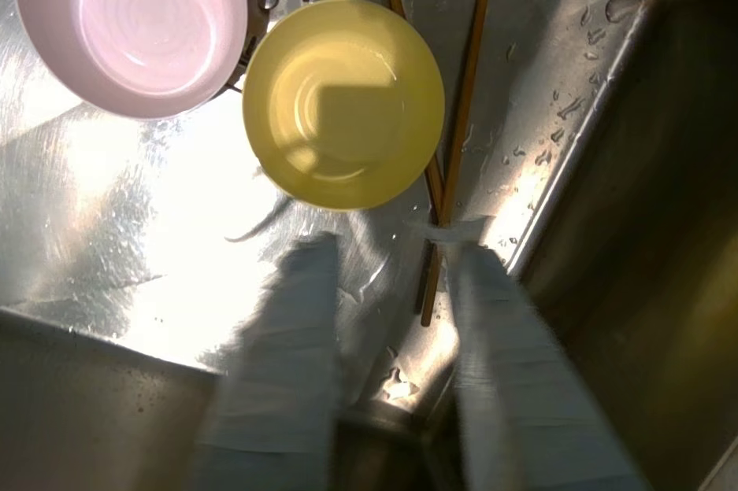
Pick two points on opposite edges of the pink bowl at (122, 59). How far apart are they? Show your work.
Real span ~ 10.9 cm
Endpoints: (43, 59), (238, 59)
Span in the image = 238 - 43 = 195 px
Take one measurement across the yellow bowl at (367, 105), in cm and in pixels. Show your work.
Real span ~ 12.2 cm
Endpoints: (243, 105), (443, 105)
Span in the image = 443 - 243 = 200 px
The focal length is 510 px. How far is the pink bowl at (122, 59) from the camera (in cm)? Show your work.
Depth = focal length * real span / span in the image = 510 * 10.9 / 195 = 28.5 cm
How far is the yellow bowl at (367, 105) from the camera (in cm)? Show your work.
Depth = focal length * real span / span in the image = 510 * 12.2 / 200 = 31.1 cm
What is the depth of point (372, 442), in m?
0.401
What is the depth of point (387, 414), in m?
0.408
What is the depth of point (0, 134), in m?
0.325
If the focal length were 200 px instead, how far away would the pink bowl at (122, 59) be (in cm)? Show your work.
Depth = focal length * real span / span in the image = 200 * 10.9 / 195 = 11.2 cm
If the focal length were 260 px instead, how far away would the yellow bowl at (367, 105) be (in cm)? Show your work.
Depth = focal length * real span / span in the image = 260 * 12.2 / 200 = 15.9 cm
